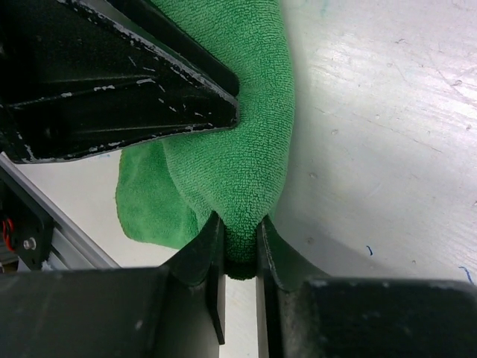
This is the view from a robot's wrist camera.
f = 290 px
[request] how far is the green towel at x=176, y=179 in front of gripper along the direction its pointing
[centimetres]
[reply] 1.2 cm from the fingertips.
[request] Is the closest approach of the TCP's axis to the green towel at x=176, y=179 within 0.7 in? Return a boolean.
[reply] False
